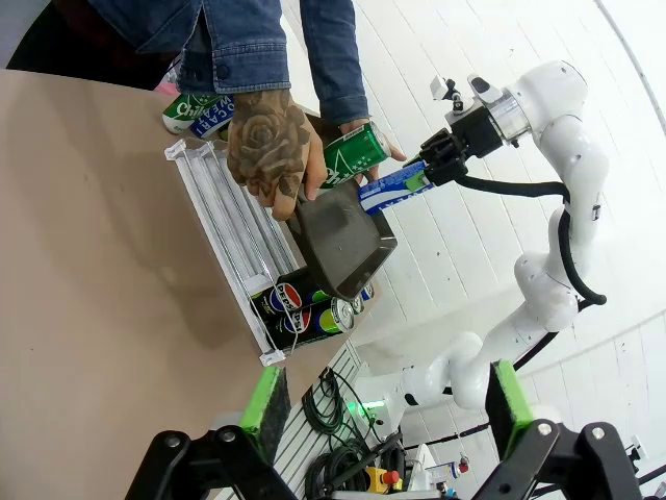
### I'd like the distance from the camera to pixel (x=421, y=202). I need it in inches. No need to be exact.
80 inches.

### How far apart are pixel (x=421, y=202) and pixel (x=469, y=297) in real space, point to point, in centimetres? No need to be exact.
59 centimetres.

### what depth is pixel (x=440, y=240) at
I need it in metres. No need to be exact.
2.02 metres.

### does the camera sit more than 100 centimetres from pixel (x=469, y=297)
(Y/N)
Y.

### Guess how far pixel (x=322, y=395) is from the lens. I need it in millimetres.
924 millimetres.

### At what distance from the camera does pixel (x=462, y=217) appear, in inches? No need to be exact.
77 inches.

